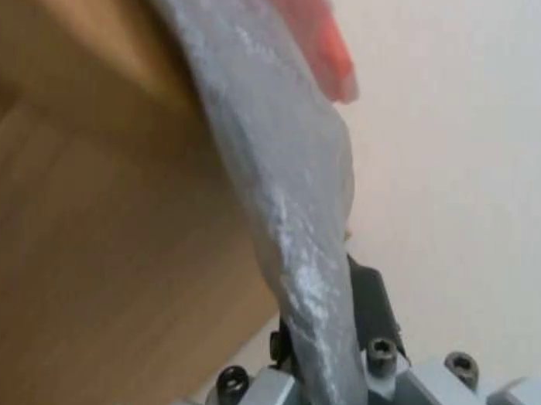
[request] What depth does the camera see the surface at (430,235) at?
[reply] Roughly 32.4 centimeters
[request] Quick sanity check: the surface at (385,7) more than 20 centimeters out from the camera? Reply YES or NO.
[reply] YES
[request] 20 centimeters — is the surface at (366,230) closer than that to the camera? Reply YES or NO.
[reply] NO
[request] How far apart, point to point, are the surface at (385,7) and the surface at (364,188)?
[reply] Roughly 13.4 centimeters
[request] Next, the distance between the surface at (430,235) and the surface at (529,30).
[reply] Roughly 16.0 centimeters
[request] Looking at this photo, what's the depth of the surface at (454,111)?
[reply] Roughly 32.9 centimeters
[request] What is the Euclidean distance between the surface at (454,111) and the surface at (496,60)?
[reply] Roughly 4.9 centimeters
